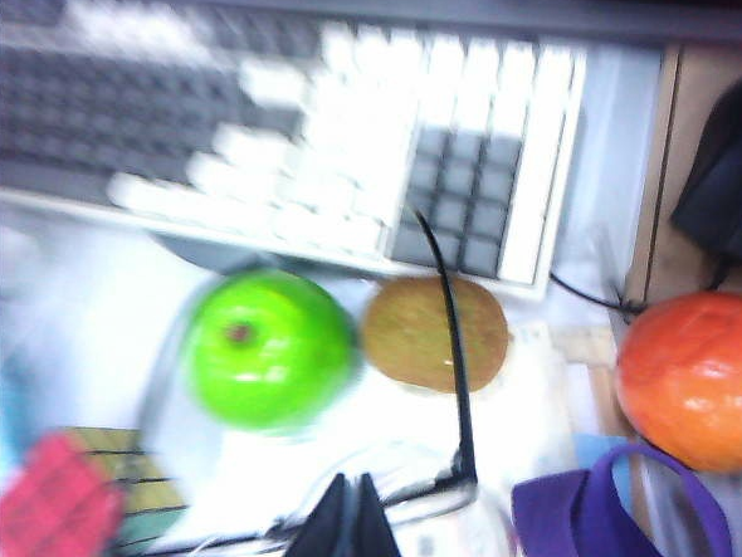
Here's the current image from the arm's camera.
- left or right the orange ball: Right.
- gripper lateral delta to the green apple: Left 5.4 cm.
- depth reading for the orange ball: 22.0 cm.
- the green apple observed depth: 24.9 cm.
